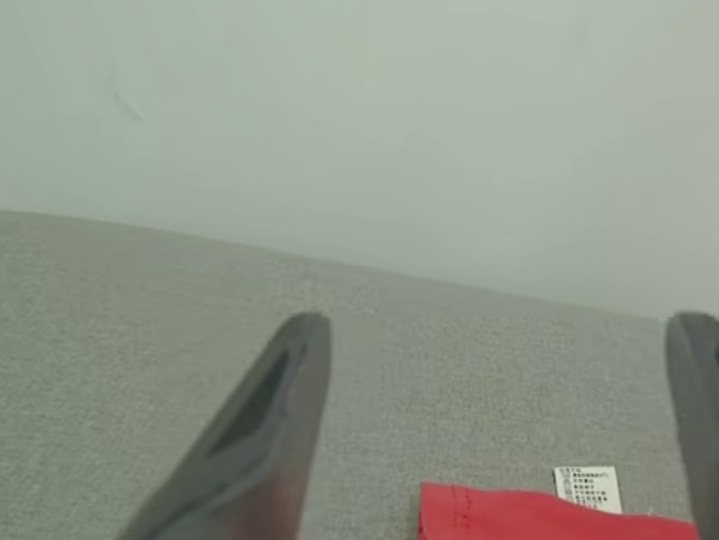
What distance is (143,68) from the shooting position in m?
0.623

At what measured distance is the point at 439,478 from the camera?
1.066 ft

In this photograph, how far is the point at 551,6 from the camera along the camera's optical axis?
56.4cm

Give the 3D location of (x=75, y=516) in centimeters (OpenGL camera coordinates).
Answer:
(-9.2, -8.1, -29.8)

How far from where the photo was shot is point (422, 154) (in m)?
0.622

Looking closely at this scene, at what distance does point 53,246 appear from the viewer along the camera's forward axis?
1.544ft

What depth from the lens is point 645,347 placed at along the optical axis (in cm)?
43.9

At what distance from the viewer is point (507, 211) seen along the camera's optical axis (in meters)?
0.633

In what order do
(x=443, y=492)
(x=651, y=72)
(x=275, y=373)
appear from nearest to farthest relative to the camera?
1. (x=275, y=373)
2. (x=443, y=492)
3. (x=651, y=72)

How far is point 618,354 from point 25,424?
271mm

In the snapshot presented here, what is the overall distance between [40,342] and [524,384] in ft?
0.688

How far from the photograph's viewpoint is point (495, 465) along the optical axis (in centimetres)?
33.5

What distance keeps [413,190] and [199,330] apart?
0.894 feet

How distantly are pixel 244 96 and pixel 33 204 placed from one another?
0.187 meters

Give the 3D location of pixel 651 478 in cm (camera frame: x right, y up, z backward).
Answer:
(11.8, -8.5, -33.8)

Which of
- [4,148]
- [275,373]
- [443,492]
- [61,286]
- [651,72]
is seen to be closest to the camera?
[275,373]

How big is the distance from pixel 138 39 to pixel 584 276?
0.365 metres

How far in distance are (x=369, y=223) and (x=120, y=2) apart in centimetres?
22.8

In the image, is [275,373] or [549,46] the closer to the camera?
[275,373]

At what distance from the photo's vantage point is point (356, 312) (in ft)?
1.425

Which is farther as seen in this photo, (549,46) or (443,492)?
(549,46)

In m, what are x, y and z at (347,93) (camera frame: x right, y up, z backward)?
(-0.009, 0.124, -0.610)
